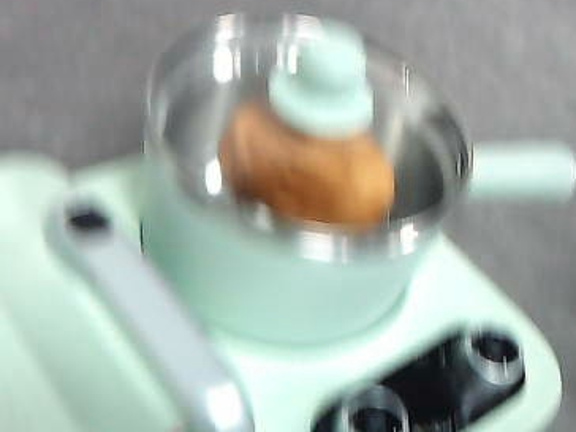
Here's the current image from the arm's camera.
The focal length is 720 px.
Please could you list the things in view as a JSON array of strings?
["pot with handle", "clear lid with knob", "orange-brown potato-like item", "mint green base", "grey bar", "black part with round fittings", "grey background surface"]

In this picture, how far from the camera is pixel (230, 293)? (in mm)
327

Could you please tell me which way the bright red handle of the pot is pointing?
The pot's handle is actually pale mint green, not bright red, and it points to the right.

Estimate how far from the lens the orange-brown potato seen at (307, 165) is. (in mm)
335

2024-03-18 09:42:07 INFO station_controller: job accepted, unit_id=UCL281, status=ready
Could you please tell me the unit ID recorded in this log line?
The unit ID recorded in the log line is UCL281.

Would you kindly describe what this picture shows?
A blurry view shows a mint green pot with a clear lid and an orange-brown item visible through it, standing on a mint green surface with a grey bar and black fittings, against a grey background.

